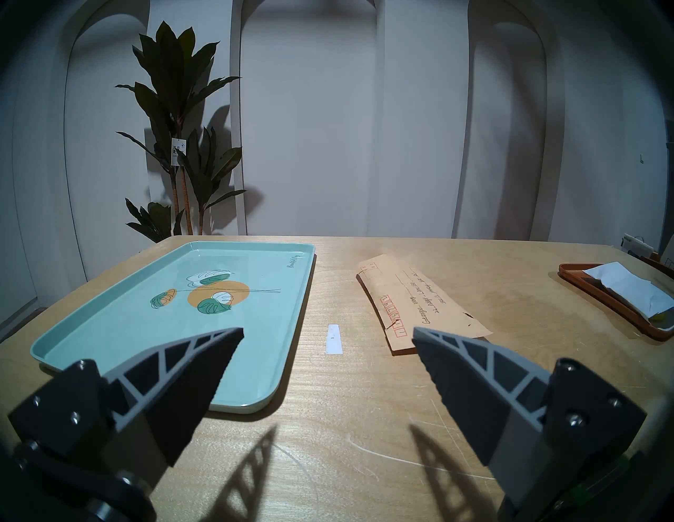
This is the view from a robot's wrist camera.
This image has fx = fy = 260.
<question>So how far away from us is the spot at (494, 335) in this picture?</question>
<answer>About 24.3 cm.</answer>
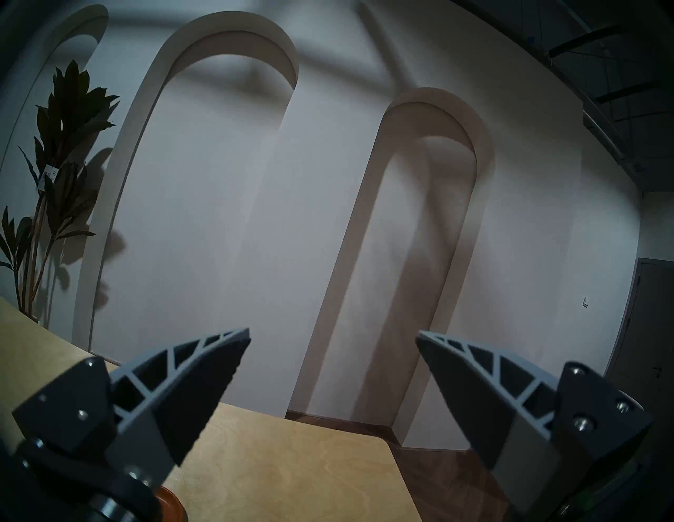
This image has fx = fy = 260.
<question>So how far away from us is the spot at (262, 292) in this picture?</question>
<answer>About 132.3 cm.</answer>
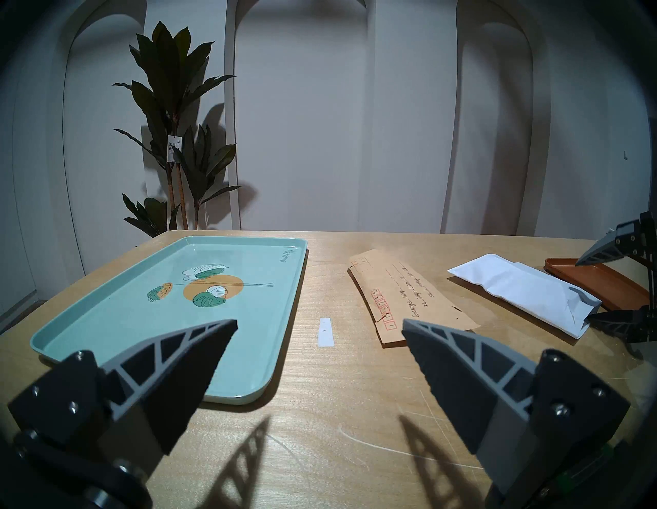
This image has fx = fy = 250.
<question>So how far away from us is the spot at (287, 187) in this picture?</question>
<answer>About 158.3 cm.</answer>
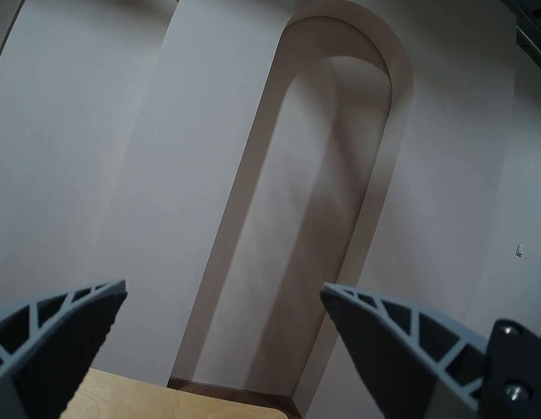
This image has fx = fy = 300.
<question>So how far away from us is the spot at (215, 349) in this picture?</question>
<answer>About 159.7 cm.</answer>
